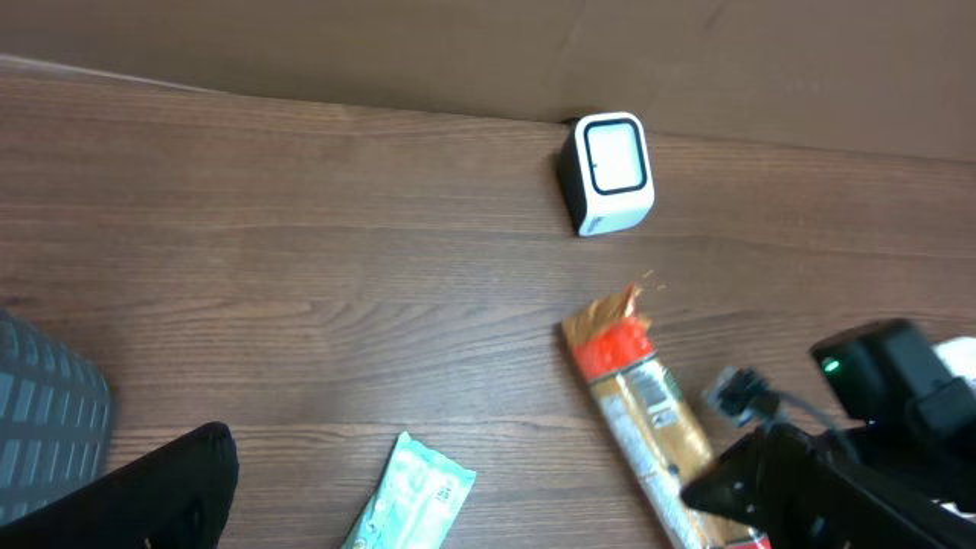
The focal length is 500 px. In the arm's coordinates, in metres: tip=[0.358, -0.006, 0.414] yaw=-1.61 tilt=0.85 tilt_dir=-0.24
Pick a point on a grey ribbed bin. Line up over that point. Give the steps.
Grey ribbed bin: pixel (55, 398)
Spot straight below the gripper: (393, 465)
Gap right in the picture ≈ -0.241 m
Gap up in the picture ≈ 0.040 m
Picture right, in the arm's axes = (cos(yaw), sin(yaw)) = (cos(-1.61), sin(-1.61)) = (-0.039, -0.999)
Picture up, in the arm's axes = (-sin(yaw), cos(yaw)) = (0.999, -0.039)
Move = gap right × picture right + gap up × picture up = -0.241 × (-0.039, -0.999) + 0.040 × (0.999, -0.039) = (0.049, 0.239) m
Target = tip + move = (0.358, -0.006) + (0.049, 0.239) = (0.407, 0.233) m
Length of the move = √(0.049² + 0.239²) = 0.244 m
Lined up already (within 0.02 m)? 0.244 ≥ 0.02, so no
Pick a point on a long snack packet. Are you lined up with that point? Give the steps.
Long snack packet: pixel (656, 427)
Spot straight below the gripper: (393, 465)
Gap right in the picture ≈ 0.244 m
Gap up in the picture ≈ 0.037 m
Picture right, in the arm's axes = (cos(yaw), sin(yaw)) = (cos(-1.61), sin(-1.61)) = (-0.039, -0.999)
Picture up, in the arm's axes = (-sin(yaw), cos(yaw)) = (0.999, -0.039)
Move = gap right × picture right + gap up × picture up = 0.244 × (-0.039, -0.999) + 0.037 × (0.999, -0.039) = (0.027, -0.245) m
Target = tip + move = (0.358, -0.006) + (0.027, -0.245) = (0.385, -0.251) m
Length of the move = √(0.027² + (-0.245)²) = 0.246 m
Lined up (within 0.02 m)? 0.246 ≥ 0.02, so no
